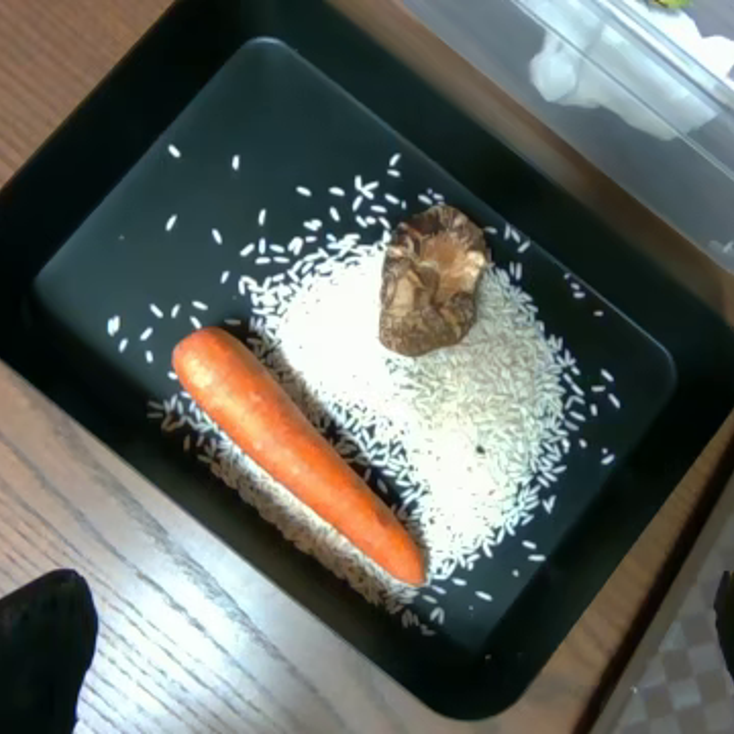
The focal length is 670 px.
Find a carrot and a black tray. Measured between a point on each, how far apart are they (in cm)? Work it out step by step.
Carrot: at (229, 384), depth ≈ 25.3 cm
Black tray: at (66, 257), depth ≈ 28.4 cm
Gap across the image ≈ 9.6 cm
Depth gap = 28.4 - 25.3 = 3.1 cm
Distance = √(gap across the image² + depth gap²) = √(9.6² + 3.1²) = 10.1 cm
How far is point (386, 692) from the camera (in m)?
0.28
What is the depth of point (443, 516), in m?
0.28
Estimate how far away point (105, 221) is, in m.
0.29
